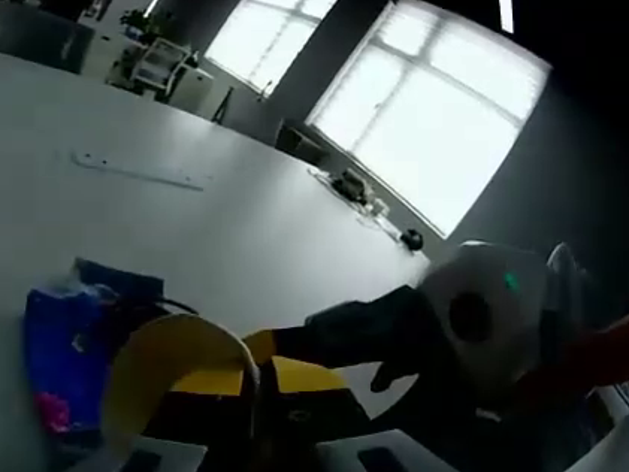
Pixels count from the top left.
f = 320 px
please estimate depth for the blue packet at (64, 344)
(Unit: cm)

17.9 cm

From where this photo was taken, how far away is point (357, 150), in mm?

2802 mm

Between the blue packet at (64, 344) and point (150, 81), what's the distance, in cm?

334.5 cm

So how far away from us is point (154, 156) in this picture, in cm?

59.6 cm

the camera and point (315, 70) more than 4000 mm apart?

no

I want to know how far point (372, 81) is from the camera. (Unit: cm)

274.0 cm

